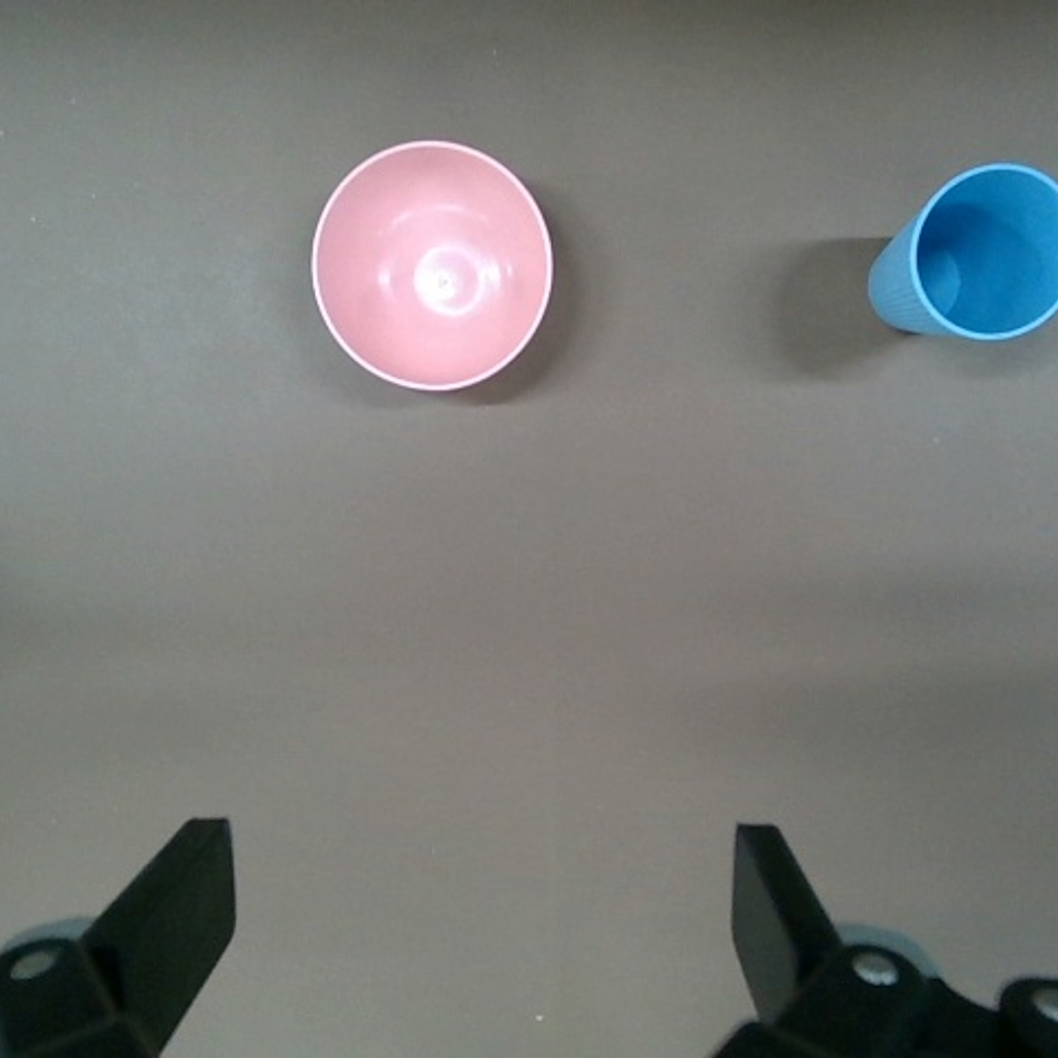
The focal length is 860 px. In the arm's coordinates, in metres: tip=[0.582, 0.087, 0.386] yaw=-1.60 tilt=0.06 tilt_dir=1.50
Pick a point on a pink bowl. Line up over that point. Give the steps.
Pink bowl: pixel (433, 247)
Going straight down, the gripper lands at: (559, 557)
Error right in the picture: about -0.073 m
Error up in the picture: about 0.191 m
Picture right, in the arm's axes = (cos(yaw), sin(yaw)) = (cos(-1.60), sin(-1.60)) = (-0.029, -1.000)
Picture up, in the arm's axes = (-sin(yaw), cos(yaw)) = (1.000, -0.029)
Move = error right * picture right + error up * picture up = -0.073 * (-0.029, -1.000) + 0.191 * (1.000, -0.029) = (0.193, 0.067) m
New position = tip + move = (0.582, 0.087) + (0.193, 0.067) = (0.775, 0.154) m
Distance to move = sqrt(0.193^2 + 0.067^2) = 0.204 m
Lined up already (within 0.02 m)? 0.204 >= 0.02, so no
